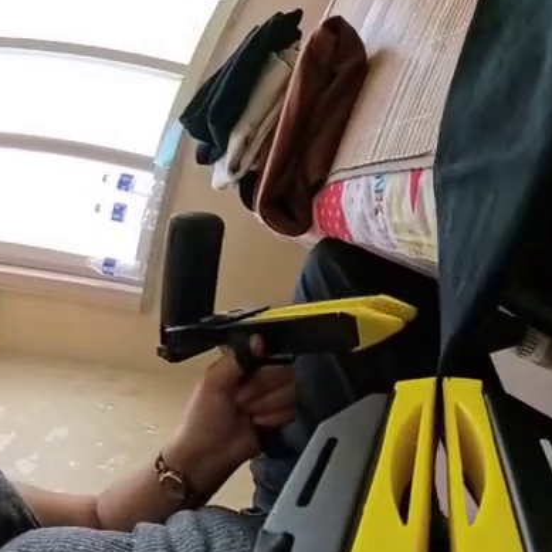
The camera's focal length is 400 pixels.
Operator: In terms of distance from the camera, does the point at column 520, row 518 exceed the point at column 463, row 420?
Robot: no
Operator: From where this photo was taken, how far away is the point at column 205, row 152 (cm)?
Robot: 112.4
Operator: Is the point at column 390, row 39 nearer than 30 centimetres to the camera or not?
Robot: no
